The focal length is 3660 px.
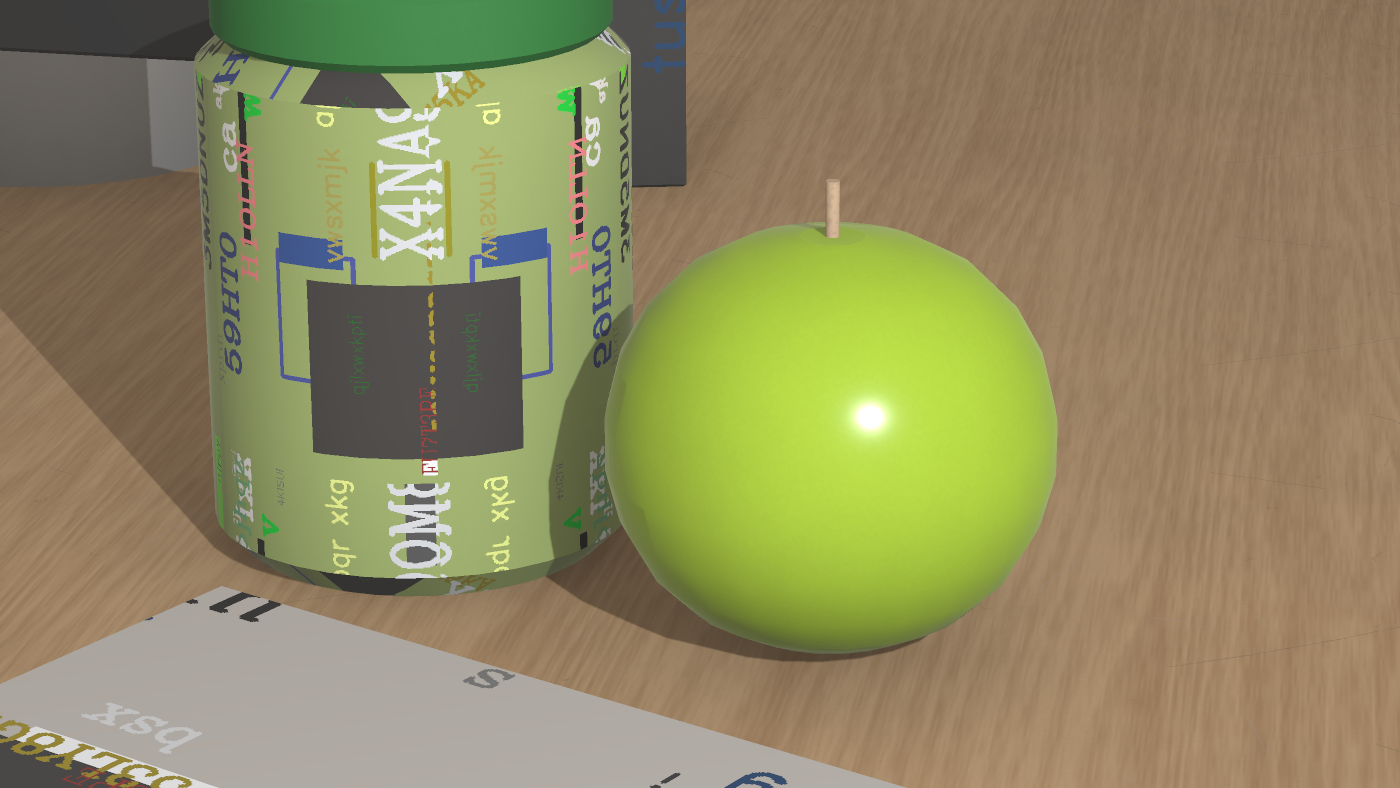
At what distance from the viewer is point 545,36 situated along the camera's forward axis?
66.4cm

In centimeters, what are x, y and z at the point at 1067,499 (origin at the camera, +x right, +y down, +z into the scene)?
(7.4, 2.1, 73.9)

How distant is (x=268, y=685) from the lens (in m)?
0.553

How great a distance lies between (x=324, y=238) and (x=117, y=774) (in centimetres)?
16.5

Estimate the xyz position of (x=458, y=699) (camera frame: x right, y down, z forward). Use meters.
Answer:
(-0.036, 0.046, 0.547)

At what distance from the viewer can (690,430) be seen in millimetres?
630

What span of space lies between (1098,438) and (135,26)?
0.227 meters

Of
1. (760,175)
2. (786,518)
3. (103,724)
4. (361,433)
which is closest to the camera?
(103,724)

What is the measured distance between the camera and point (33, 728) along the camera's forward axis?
0.538 metres

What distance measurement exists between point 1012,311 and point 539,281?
0.288ft

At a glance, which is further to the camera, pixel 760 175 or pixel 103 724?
pixel 760 175

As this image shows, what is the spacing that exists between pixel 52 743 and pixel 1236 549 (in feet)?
0.881

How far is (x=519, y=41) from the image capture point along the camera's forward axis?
2.166 ft

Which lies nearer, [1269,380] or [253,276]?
[253,276]

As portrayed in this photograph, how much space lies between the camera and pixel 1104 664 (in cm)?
65.9

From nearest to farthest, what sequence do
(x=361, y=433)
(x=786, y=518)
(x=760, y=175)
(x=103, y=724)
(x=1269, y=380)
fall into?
(x=103, y=724), (x=786, y=518), (x=361, y=433), (x=1269, y=380), (x=760, y=175)

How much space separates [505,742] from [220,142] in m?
0.182

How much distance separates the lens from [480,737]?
0.534 m

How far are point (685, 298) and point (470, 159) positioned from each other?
0.160 ft

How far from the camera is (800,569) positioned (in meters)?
0.629

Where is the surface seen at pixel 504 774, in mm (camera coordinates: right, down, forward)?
(-28, 54, 522)

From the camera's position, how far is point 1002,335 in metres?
0.641

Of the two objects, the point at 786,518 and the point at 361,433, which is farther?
the point at 361,433
